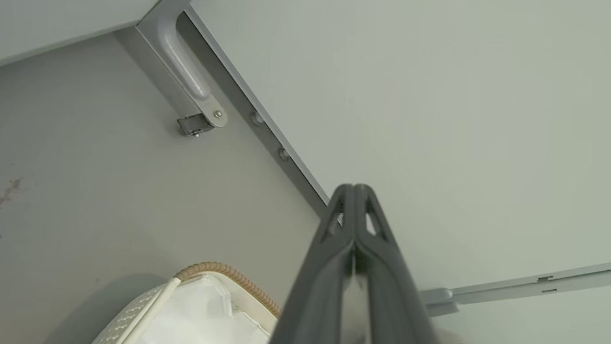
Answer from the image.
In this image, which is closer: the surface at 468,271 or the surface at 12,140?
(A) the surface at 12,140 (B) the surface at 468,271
(A)
